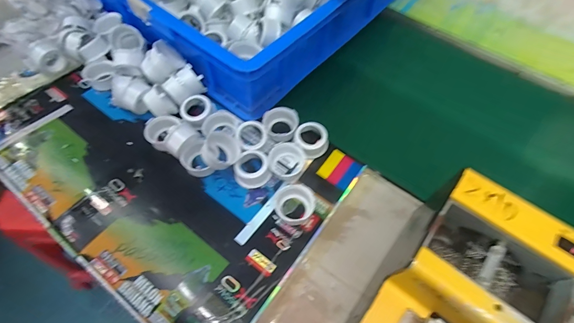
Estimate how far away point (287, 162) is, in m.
0.434
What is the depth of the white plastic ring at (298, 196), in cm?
42.5
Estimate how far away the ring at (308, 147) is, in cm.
46.7
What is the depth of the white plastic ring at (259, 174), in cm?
44.9
